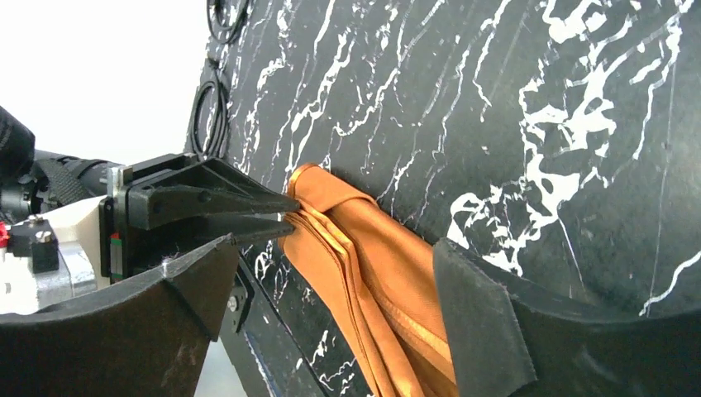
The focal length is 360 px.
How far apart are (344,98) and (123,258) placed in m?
0.208

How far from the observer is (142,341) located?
0.264ft

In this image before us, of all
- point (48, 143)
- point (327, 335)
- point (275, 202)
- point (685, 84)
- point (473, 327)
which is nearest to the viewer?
point (473, 327)

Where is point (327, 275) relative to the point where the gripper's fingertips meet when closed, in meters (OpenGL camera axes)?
(-0.011, -0.040, -0.136)

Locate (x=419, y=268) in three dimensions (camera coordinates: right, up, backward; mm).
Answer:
(44, -43, -232)

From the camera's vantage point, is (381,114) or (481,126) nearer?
(481,126)

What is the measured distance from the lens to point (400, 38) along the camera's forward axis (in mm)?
269

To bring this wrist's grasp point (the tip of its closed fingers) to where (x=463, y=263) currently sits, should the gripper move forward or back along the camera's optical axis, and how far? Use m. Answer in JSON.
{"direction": "back", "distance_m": 0.039}

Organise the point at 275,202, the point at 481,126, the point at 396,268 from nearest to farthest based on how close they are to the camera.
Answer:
the point at 481,126, the point at 396,268, the point at 275,202

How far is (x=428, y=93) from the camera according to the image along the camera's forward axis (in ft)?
0.811

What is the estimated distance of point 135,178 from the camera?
0.220 m

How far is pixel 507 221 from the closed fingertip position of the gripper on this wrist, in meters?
0.109

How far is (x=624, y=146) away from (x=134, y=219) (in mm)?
253

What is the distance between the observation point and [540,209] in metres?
0.188

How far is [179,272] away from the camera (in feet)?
0.333

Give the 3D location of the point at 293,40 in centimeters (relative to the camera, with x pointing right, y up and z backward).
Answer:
(-6.3, 17.7, -38.9)

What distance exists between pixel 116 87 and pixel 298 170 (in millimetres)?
447

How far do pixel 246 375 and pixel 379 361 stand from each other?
257mm

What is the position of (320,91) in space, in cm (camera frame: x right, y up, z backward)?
(-3.0, 10.6, -34.5)

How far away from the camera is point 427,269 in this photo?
0.739 ft

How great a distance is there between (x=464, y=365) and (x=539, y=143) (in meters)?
0.132

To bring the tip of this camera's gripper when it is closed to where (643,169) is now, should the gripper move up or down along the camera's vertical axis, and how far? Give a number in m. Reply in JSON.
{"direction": "up", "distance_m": 0.032}

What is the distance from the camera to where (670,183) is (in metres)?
0.149

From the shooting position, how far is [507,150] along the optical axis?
0.203 m

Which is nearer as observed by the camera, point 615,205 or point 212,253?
point 212,253

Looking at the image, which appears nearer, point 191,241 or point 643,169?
point 643,169

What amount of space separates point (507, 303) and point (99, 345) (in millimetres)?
84
